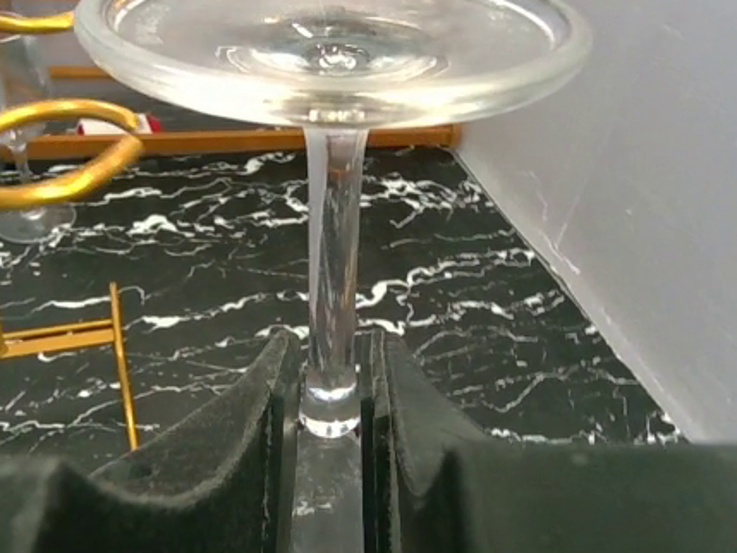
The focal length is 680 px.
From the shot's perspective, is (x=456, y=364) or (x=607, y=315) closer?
(x=456, y=364)

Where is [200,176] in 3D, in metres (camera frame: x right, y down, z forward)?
(-0.172, -0.103, 0.689)

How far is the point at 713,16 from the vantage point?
478 mm

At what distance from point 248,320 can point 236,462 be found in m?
0.48

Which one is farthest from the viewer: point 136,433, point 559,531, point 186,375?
point 186,375

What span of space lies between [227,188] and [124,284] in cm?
16.5

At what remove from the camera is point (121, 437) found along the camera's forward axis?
0.45 metres

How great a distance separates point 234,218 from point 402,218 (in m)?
0.17

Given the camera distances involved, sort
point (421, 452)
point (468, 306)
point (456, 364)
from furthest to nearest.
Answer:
point (468, 306) > point (456, 364) > point (421, 452)

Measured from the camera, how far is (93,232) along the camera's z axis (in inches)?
23.70

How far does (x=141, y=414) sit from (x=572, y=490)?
1.549 ft

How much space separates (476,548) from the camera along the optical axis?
35 millimetres

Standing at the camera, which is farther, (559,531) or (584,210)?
(584,210)

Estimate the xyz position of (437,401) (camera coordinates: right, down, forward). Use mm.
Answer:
(10, 18, 100)

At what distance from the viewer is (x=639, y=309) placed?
0.57m

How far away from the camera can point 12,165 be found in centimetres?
66.0

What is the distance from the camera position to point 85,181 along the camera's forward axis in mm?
111

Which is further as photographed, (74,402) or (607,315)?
(607,315)

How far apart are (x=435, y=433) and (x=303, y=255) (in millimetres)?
536

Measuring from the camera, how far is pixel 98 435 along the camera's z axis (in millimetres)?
452

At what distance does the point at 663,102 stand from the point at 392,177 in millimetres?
294

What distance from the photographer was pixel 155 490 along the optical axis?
0.132ft

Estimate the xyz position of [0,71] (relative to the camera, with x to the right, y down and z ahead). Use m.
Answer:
(-0.289, -0.162, 0.527)
